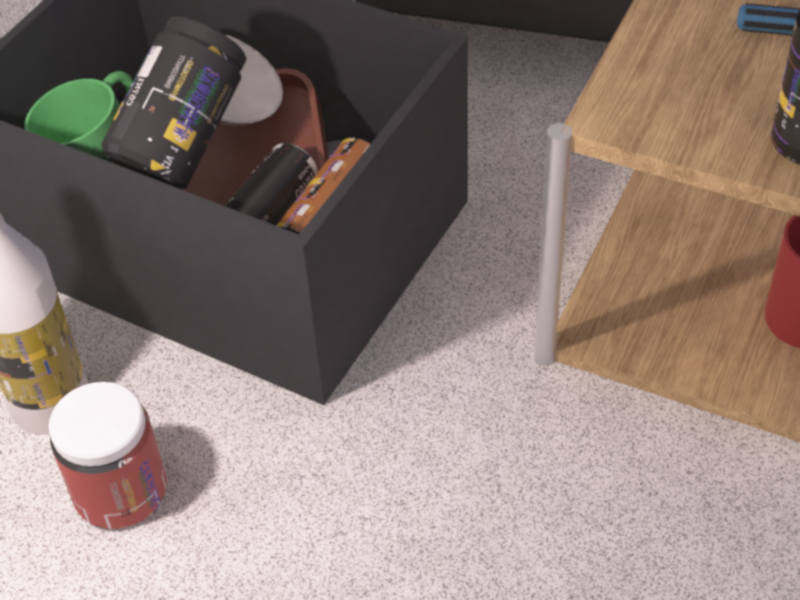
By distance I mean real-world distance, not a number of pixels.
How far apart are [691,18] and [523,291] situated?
0.329 meters

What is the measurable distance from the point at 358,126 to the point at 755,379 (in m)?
0.483

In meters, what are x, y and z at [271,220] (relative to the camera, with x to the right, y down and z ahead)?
(-0.119, -0.073, 1.303)

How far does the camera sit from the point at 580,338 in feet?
4.410

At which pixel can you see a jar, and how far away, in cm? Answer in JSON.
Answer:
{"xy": [175, 102], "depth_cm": 124.7}

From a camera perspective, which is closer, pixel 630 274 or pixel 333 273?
pixel 333 273

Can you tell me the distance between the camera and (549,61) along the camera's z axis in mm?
1634

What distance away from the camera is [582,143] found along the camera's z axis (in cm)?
112.8

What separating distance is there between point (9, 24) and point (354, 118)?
1.682 ft

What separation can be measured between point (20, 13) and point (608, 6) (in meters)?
0.717

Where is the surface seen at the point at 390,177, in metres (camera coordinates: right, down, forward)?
(-0.009, -0.111, 1.275)

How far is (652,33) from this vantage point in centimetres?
120.5

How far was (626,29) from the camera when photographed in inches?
47.61

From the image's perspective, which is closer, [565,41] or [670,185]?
[670,185]

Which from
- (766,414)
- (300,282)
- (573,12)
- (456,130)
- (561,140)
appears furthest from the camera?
(573,12)

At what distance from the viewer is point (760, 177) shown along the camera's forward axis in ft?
3.570

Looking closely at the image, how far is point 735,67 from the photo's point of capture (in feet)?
3.846

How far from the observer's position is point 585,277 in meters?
1.394
